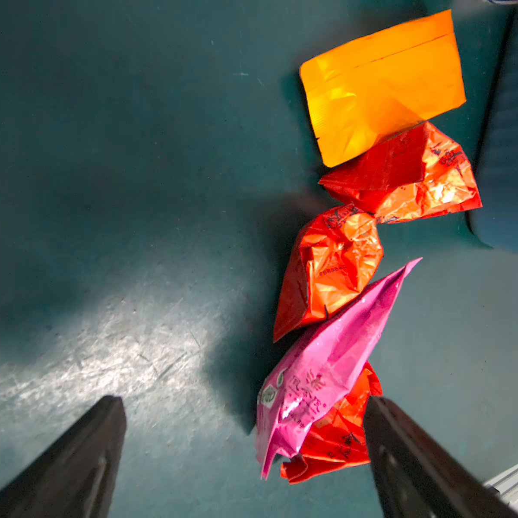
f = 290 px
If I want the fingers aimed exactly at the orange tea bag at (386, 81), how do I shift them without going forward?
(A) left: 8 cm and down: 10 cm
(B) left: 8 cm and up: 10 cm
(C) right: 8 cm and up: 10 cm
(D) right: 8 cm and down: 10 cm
(C)
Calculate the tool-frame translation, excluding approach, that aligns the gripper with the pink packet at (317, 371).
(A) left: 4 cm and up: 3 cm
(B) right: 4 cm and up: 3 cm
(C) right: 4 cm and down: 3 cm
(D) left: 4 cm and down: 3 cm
(C)
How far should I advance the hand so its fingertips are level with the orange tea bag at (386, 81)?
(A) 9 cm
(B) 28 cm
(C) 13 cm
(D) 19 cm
(C)
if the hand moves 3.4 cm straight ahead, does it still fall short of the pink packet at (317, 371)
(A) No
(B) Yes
(B)
